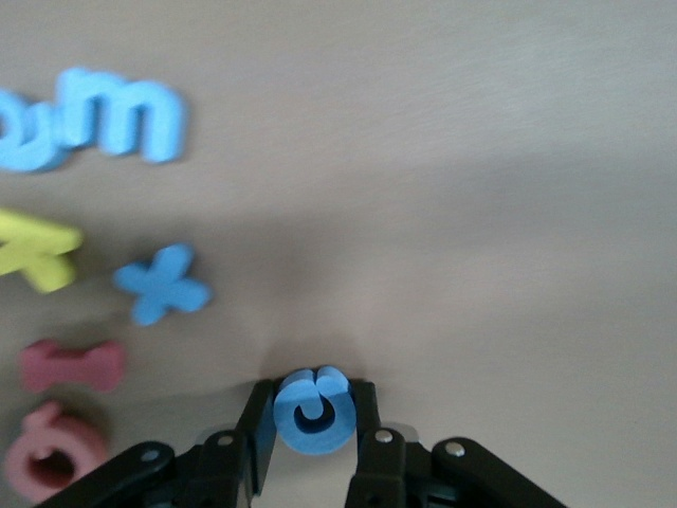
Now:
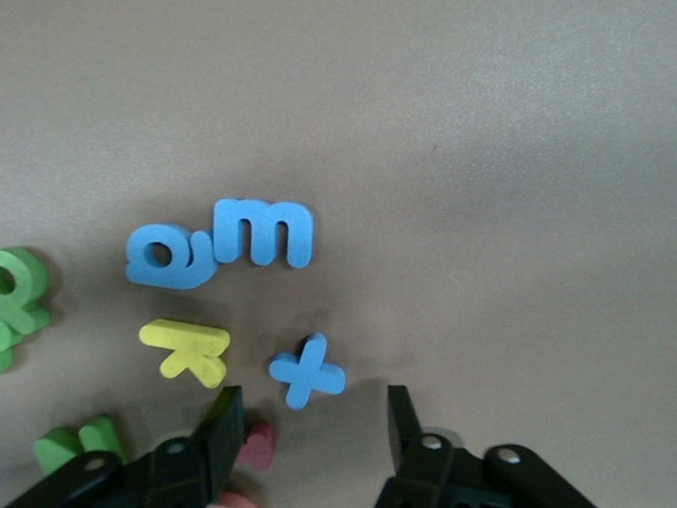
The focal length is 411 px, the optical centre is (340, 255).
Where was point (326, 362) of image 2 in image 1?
[185, 276]
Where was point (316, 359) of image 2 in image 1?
[172, 270]
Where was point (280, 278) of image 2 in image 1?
[138, 174]
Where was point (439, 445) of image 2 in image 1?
on the gripper
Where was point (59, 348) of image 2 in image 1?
out of view
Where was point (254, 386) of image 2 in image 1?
[103, 298]
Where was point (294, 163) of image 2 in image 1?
[165, 42]
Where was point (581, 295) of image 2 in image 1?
[467, 233]
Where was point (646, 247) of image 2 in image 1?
[537, 188]
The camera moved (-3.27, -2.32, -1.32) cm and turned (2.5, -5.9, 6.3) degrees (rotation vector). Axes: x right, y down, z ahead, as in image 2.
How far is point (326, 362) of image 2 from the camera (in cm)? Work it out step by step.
In image 1: (185, 276)
Lens distortion: small
With the camera's turn undone = (185, 276) rotated by (-2.5, 5.9, -6.3) degrees = (235, 307)
Parallax in x = 235 − 326 = -91 px
Pixels from centre = 235 − 340 = -105 px
Depth = (focal length × move right − pixels from centre × move ahead) ÷ parallax = (411 × (-3.27) − (-105) × (-1.32)) ÷ (-91) = (-1343.97 − 138.6) ÷ (-91) = -1482.57 ÷ (-91) = 16.3 cm
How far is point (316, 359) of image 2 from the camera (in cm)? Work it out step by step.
In image 1: (172, 270)
Lens distortion: small
With the camera's turn undone = (172, 270) rotated by (-2.5, 5.9, -6.3) degrees = (223, 303)
Parallax in x = 223 − 316 = -93 px
Pixels from centre = 223 − 340 = -117 px
Depth = (focal length × move right − pixels from centre × move ahead) ÷ parallax = (411 × (-3.27) − (-117) × (-1.32)) ÷ (-93) = (-1343.97 − 154.44) ÷ (-93) = -1498.41 ÷ (-93) = 16.1 cm
